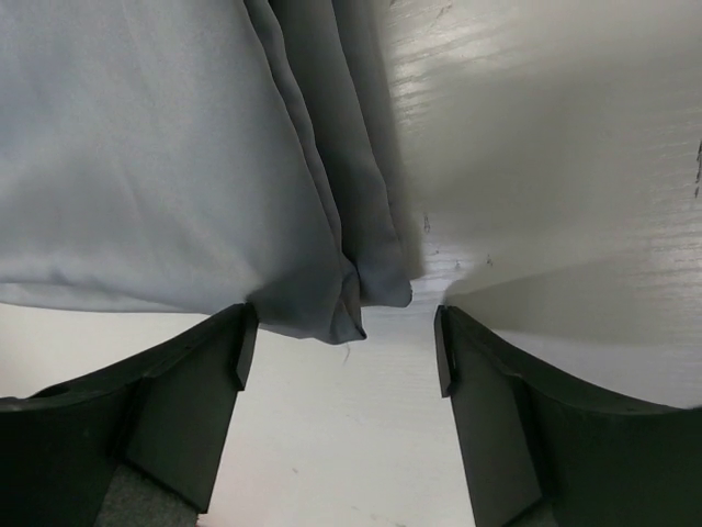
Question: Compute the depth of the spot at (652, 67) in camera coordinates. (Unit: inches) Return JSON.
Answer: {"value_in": 3.7}

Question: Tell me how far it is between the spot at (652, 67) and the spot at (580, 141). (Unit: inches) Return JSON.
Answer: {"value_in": 0.8}

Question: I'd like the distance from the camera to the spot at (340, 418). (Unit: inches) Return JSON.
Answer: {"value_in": 7.9}

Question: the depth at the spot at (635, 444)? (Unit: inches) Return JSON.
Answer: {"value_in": 1.8}

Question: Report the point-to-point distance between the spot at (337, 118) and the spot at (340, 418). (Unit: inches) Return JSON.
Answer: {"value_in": 5.5}

